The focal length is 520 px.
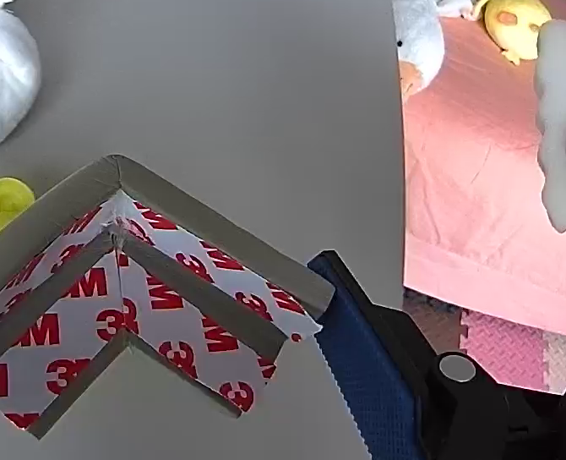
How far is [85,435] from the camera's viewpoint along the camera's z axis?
0.159 meters

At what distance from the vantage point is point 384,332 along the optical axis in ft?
0.304

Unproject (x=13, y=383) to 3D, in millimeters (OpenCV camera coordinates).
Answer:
(-51, 33, 91)

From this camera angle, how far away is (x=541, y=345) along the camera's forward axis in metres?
1.243

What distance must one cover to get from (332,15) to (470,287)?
0.911 metres

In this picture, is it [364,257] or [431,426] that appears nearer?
[431,426]

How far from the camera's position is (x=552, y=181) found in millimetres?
178

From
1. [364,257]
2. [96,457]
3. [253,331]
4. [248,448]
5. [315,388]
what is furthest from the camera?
[364,257]

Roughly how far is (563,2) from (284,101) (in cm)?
169.4

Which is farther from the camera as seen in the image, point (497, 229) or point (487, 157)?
point (497, 229)

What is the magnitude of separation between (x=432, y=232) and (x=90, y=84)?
2.864 feet

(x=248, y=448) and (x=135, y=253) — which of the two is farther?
(x=248, y=448)

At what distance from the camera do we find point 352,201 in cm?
26.2

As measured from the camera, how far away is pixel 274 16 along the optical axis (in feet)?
1.117

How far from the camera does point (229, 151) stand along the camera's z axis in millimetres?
253

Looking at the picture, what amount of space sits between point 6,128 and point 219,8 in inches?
7.28

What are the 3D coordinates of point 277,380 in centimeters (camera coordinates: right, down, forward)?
(0.0, 5.8, 19.6)

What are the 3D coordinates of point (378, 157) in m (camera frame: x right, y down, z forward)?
(0.055, -0.038, 0.288)

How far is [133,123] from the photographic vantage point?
0.799ft

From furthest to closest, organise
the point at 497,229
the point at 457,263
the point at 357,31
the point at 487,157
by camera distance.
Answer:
the point at 457,263, the point at 497,229, the point at 487,157, the point at 357,31

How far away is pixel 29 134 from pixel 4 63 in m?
0.042

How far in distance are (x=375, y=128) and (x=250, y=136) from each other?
3.26 inches

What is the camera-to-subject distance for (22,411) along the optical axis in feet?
0.297
